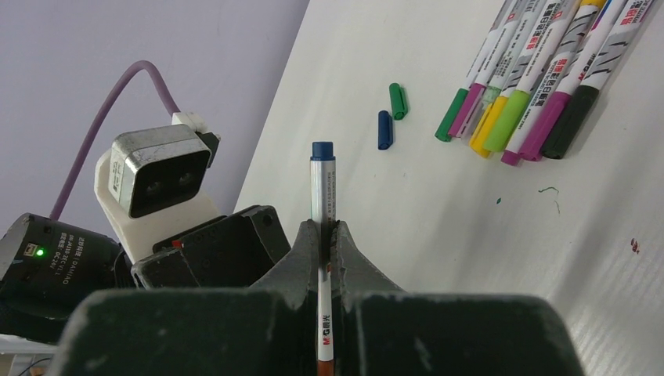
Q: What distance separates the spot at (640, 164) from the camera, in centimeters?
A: About 16.1 cm
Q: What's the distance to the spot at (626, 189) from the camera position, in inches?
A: About 6.4 in
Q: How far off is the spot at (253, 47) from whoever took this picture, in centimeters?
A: About 69.5 cm
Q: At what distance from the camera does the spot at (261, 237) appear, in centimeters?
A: About 20.2 cm
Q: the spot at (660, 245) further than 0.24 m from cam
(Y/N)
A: N
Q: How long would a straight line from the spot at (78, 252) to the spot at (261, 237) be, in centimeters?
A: About 11.2 cm
